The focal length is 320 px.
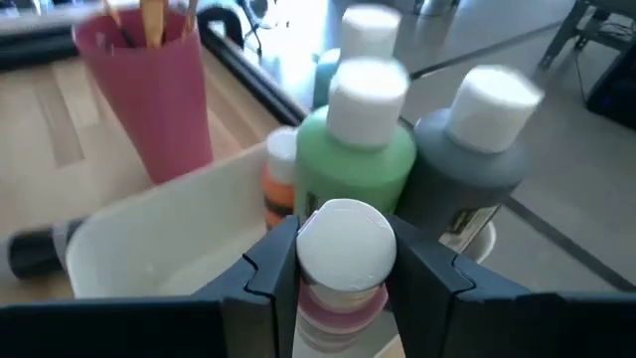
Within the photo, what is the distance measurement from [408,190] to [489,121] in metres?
0.043

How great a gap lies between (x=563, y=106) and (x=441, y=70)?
774mm

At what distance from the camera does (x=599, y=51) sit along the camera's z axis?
8.145ft

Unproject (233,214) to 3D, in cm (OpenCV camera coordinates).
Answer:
(-5.9, 2.7, 23.1)

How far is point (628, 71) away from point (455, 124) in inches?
94.14

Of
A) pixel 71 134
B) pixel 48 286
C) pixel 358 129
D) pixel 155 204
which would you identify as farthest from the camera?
pixel 71 134

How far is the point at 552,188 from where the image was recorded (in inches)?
59.54

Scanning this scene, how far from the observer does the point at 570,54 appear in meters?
2.467

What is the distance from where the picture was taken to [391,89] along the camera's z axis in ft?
0.363

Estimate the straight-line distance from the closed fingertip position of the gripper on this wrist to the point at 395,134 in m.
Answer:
0.046

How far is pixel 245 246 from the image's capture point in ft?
0.807

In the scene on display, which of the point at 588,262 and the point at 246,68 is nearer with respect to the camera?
the point at 246,68

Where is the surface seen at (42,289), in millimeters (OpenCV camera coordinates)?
(-186, 77, 218)

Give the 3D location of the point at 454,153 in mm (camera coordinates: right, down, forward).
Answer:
(55, -9, 127)

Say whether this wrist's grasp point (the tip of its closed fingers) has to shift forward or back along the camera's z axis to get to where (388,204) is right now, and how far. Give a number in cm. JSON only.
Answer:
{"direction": "forward", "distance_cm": 2.9}

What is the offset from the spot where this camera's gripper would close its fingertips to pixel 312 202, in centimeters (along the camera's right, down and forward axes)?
(-1.2, -0.7, 3.8)

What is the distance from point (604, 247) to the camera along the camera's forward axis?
51.12 inches

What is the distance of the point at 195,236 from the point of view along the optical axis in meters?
0.220

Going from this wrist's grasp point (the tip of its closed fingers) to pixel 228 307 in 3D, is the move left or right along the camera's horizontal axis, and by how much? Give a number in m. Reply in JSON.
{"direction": "left", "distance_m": 0.021}

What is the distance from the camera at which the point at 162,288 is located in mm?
221

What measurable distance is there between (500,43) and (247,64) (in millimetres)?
2830

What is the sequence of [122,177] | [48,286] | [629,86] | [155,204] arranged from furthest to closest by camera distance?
1. [629,86]
2. [122,177]
3. [48,286]
4. [155,204]

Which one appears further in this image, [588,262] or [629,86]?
[629,86]

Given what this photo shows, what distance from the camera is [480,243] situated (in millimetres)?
173

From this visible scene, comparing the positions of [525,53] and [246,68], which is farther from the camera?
[525,53]

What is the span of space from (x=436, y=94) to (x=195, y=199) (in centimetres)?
205.4

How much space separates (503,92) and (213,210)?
17.8 cm
